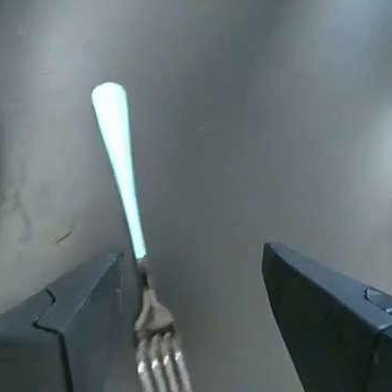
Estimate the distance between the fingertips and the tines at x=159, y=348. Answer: Looks like 3.6 in.
